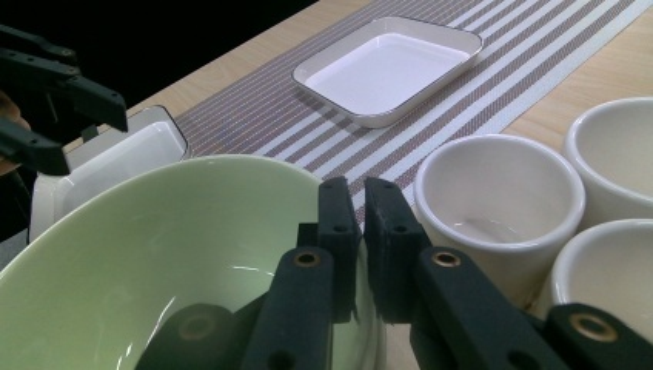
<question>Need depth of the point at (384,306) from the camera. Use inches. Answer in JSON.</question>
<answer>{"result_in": 3.1}</answer>
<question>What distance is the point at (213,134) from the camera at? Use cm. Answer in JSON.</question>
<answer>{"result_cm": 35.4}</answer>
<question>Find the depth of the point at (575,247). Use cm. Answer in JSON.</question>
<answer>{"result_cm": 11.1}</answer>
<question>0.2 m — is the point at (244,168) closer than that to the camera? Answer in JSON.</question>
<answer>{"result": true}</answer>
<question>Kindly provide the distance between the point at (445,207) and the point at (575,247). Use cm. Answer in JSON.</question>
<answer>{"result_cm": 7.4}</answer>
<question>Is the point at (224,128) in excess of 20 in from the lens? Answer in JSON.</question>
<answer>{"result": false}</answer>
